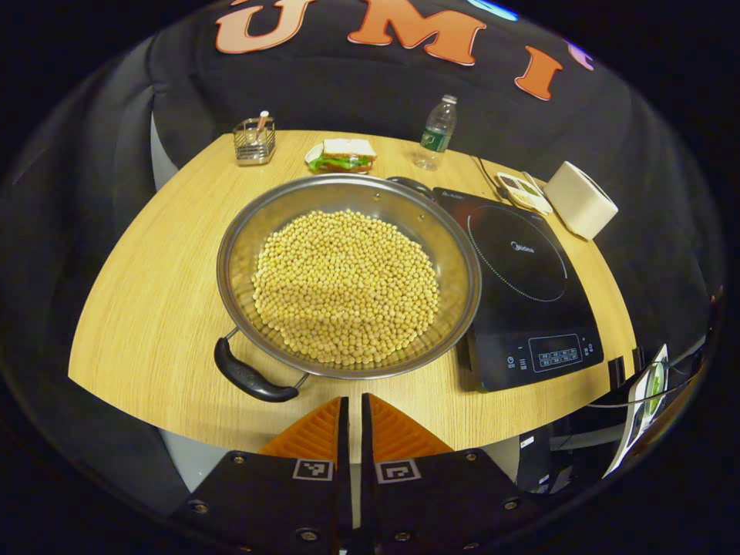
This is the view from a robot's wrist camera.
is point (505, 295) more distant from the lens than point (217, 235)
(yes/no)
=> No
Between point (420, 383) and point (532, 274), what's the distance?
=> About 8.5 in
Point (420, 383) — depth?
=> About 8.7 in
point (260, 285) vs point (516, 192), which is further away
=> Point (516, 192)
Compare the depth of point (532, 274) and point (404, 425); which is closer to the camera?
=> Point (404, 425)
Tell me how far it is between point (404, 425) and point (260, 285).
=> About 7.9 in
